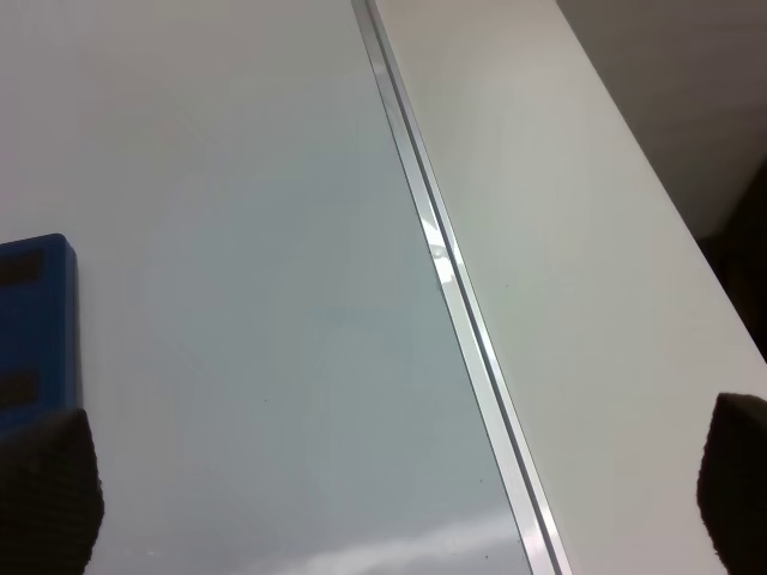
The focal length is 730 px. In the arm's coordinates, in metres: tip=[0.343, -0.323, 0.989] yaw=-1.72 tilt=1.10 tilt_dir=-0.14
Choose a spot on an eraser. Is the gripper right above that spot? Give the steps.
Eraser: pixel (35, 316)
Going straight down, the gripper lands: below the picture
Gap right in the picture: about -0.178 m
Gap up in the picture: about 0.184 m
Picture right, in the arm's axes = (cos(yaw), sin(yaw)) = (cos(-1.72), sin(-1.72)) = (-0.149, -0.989)
Picture up, in the arm's axes = (-sin(yaw), cos(yaw)) = (0.989, -0.149)
Move = gap right * picture right + gap up * picture up = -0.178 * (-0.149, -0.989) + 0.184 * (0.989, -0.149) = (0.208, 0.149) m
Target = tip + move = (0.343, -0.323) + (0.208, 0.149) = (0.551, -0.174) m
Length of the move = sqrt(0.208^2 + 0.149^2) = 0.256 m
Lined up (within 0.02 m)? 0.256 >= 0.02, so no
